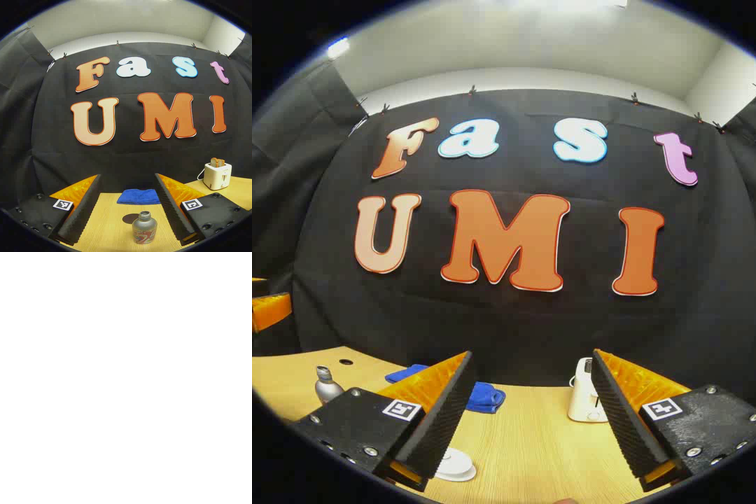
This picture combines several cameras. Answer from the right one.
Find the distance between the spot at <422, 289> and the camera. Depth: 69cm.
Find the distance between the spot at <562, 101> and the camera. Depth: 74cm.
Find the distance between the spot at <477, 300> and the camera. Depth: 67cm.
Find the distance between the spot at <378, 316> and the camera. Depth: 68cm.
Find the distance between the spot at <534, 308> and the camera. Depth: 63cm.
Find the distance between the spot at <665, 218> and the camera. Depth: 57cm.
